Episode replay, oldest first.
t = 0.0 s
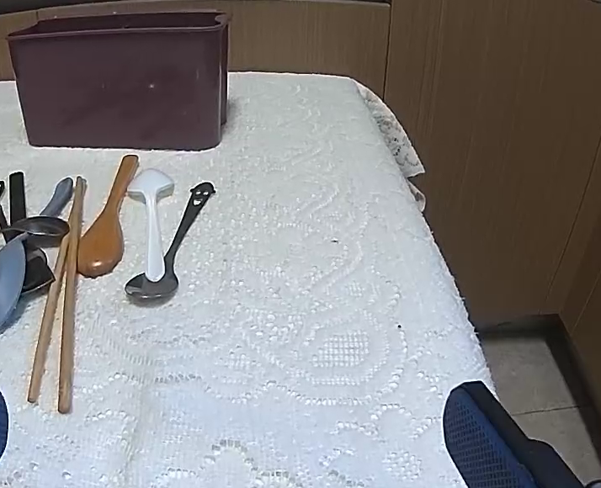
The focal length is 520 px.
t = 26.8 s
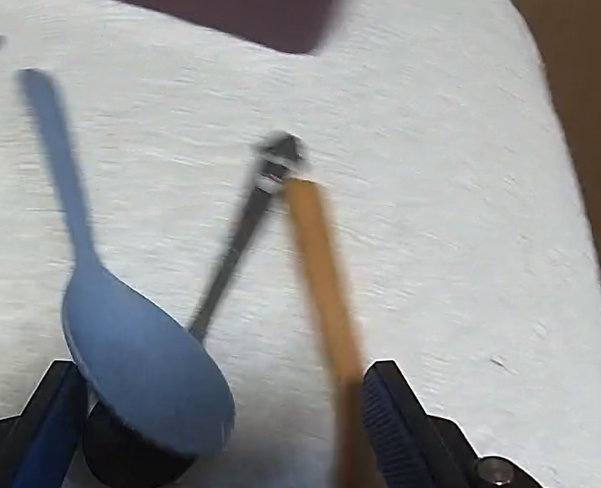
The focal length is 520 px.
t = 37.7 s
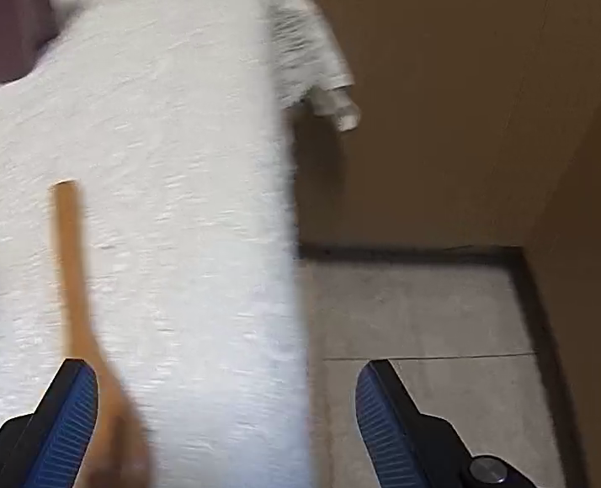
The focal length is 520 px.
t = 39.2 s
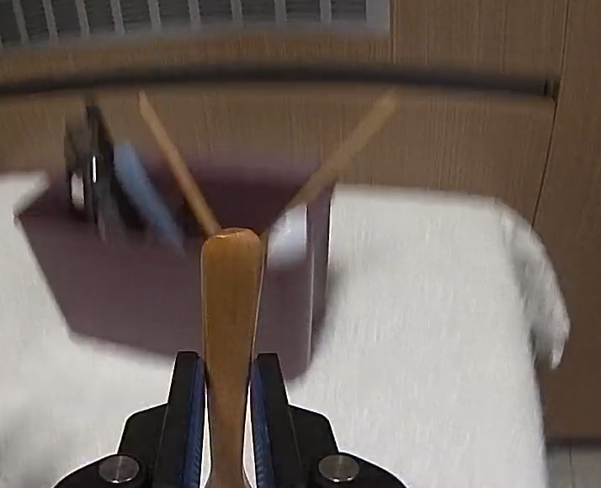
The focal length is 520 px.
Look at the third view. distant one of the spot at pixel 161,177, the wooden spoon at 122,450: The spot at pixel 161,177.
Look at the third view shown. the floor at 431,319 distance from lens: 823 mm.
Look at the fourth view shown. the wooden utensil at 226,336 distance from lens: 113 mm.
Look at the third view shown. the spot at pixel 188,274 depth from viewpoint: 197 mm.
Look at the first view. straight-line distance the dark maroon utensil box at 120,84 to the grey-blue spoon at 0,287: 209 mm.
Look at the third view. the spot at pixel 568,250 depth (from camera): 691 mm.
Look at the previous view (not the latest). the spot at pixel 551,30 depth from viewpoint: 508 mm.
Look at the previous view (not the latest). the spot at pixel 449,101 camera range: 582 mm.
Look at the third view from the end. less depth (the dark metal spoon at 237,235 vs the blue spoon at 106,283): The blue spoon.
